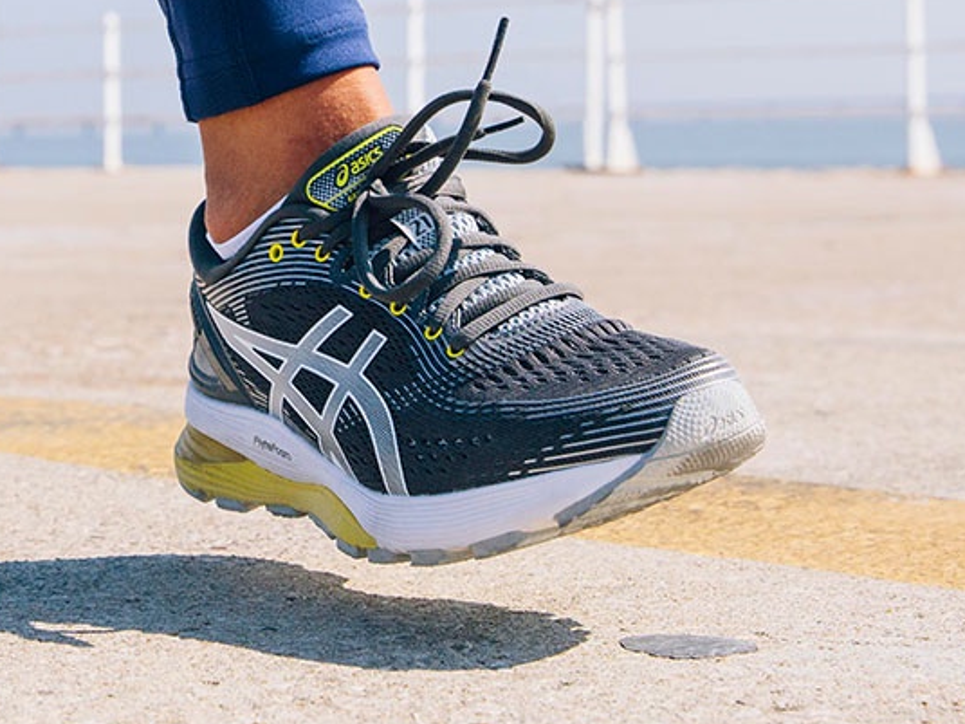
How far off is the shoe outsole located at column 608, row 491 from whoever took this picture? I need it in m.

1.35

What depth does the camera see the running shoe located at column 435, row 362 at? I need it in m.

1.42

